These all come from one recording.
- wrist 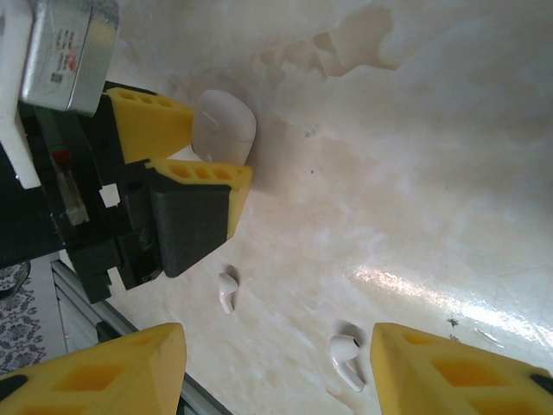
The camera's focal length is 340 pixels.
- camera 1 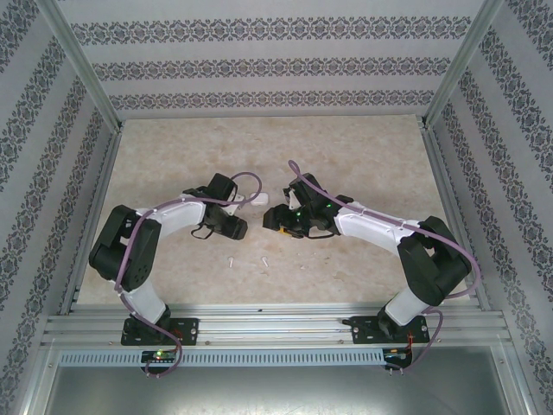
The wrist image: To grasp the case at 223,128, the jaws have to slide left.
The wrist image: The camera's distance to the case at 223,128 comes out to 19.4 cm.
